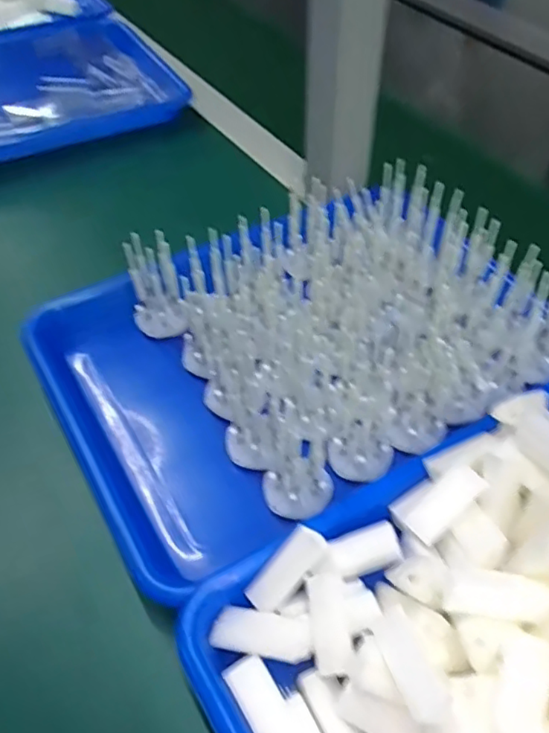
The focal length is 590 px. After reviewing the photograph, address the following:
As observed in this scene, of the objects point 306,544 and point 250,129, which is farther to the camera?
point 250,129

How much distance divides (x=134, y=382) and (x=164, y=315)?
5.1 cm

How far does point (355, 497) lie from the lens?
12.53 inches

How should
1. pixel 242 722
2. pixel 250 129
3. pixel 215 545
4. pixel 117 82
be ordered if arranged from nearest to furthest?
pixel 242 722 < pixel 215 545 < pixel 117 82 < pixel 250 129

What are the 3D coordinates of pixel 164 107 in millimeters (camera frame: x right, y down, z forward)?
(-112, -264, 639)

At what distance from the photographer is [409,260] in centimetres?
44.7

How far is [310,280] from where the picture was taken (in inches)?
18.07

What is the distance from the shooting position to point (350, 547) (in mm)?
292

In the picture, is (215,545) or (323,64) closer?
(215,545)

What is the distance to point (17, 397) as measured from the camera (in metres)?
0.84

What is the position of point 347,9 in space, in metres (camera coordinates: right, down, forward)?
(0.051, -0.244, 0.426)

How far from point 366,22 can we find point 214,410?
296 mm

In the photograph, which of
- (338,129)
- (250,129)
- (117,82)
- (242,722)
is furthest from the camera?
(250,129)

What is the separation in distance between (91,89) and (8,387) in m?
0.40

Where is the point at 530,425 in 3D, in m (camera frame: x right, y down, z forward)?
(0.136, 0.032, 0.308)

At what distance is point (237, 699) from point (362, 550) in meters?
0.09

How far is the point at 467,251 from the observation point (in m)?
0.43

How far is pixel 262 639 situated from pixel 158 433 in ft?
0.52

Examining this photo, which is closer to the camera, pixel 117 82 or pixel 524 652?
pixel 524 652

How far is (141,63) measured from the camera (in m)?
0.73

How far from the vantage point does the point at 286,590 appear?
0.927 feet

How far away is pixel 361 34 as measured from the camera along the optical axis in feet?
1.45

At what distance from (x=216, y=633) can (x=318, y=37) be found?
0.41 m
